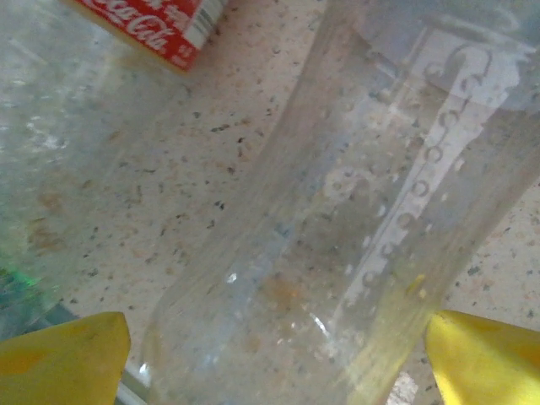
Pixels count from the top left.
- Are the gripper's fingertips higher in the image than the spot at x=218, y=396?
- yes
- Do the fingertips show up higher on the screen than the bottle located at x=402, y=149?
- no
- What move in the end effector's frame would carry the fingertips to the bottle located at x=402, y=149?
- 42 mm right, 40 mm up, 39 mm forward
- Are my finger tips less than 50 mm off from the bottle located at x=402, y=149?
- no
